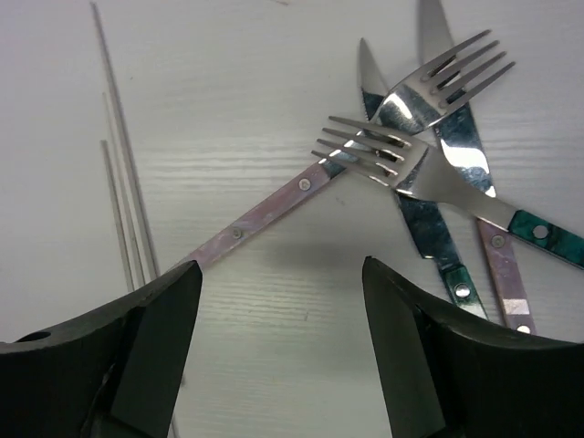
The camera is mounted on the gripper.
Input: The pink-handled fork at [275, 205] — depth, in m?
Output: 0.190 metres
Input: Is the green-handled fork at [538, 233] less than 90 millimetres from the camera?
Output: no
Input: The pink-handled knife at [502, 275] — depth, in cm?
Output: 17.4 centimetres
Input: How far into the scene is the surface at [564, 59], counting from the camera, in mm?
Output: 163 millimetres
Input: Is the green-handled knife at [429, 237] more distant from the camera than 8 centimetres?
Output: yes
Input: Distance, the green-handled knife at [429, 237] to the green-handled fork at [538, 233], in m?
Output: 0.047 metres
